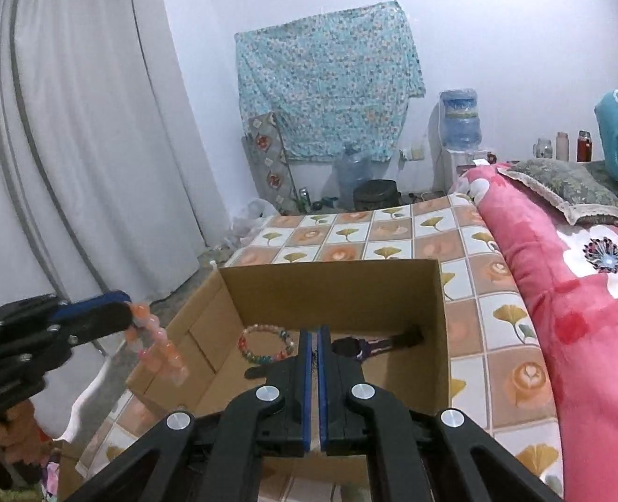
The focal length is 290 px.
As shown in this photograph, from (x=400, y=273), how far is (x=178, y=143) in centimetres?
176.9

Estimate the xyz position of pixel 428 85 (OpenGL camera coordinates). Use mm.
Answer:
(782, 1108, -1572)

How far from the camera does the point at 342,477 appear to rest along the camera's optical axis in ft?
0.693

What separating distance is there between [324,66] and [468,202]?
162.0cm

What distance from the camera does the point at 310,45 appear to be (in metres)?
1.628

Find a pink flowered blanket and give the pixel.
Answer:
(596, 322)

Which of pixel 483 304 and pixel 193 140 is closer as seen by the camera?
pixel 483 304

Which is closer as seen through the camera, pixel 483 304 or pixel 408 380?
pixel 408 380

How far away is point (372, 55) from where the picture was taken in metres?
1.568

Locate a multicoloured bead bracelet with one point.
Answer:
[268, 343]

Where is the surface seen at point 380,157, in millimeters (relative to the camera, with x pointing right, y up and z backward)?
(498, 663, -1910)

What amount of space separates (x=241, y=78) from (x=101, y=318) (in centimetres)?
223.6

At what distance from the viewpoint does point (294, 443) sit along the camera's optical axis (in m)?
0.062

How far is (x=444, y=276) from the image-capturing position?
42.3 centimetres

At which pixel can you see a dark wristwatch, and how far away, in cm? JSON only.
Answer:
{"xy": [362, 346], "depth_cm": 33.7}

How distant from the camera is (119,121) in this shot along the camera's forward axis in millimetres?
1259

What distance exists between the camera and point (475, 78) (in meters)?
1.418

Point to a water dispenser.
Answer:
[460, 121]

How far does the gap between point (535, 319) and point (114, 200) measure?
1691 mm

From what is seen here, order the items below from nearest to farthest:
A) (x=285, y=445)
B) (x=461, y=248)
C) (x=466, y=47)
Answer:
1. (x=285, y=445)
2. (x=461, y=248)
3. (x=466, y=47)

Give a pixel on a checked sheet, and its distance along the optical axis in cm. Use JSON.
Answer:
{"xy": [493, 313], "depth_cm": 31.6}

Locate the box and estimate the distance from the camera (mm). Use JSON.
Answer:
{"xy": [329, 269], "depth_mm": 346}

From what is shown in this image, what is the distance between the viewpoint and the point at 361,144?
1.921 m
